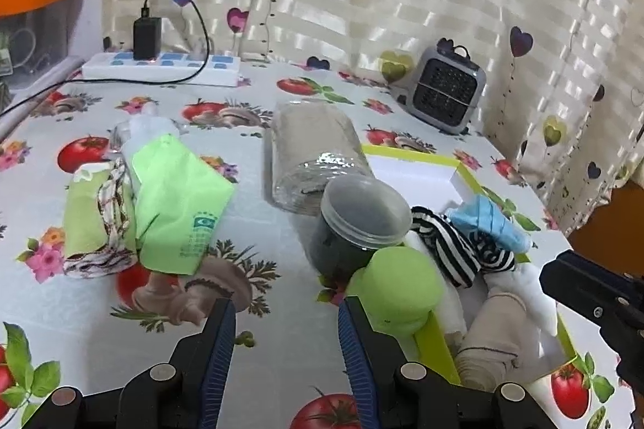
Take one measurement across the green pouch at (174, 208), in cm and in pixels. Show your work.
Physical size: about 7.0 cm
Opposite edges: (137, 191), (215, 227)
Size in the image = sqrt((215 - 137)^2 + (227 - 191)^2) = 86 px
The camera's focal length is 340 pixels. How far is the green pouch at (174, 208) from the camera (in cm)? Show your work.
Distance from the camera = focal length * physical size / size in the image = 340 * 7.0 / 86 = 27.7 cm
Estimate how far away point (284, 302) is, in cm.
24.1
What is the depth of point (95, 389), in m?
0.17
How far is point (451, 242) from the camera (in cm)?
24.9
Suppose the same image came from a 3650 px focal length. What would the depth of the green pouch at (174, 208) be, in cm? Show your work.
Distance from the camera = focal length * physical size / size in the image = 3650 * 7.0 / 86 = 297.1 cm
